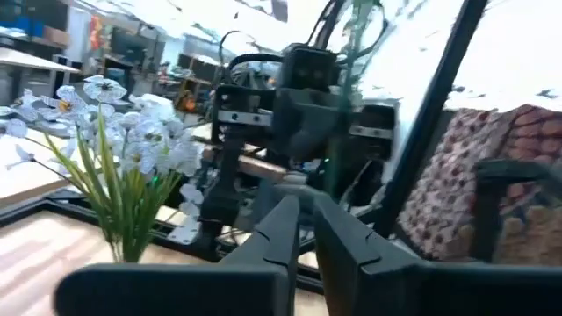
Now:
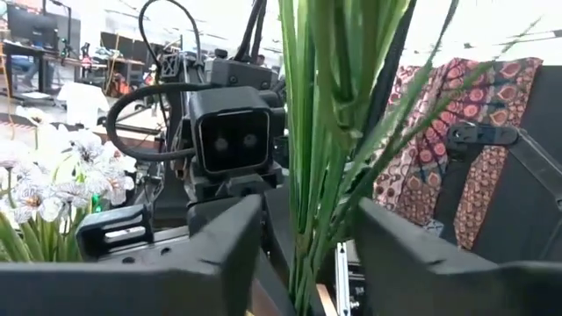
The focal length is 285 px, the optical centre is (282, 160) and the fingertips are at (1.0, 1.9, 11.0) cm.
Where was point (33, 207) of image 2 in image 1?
[135, 161]
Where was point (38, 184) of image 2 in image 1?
[141, 146]
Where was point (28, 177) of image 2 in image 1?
[137, 139]
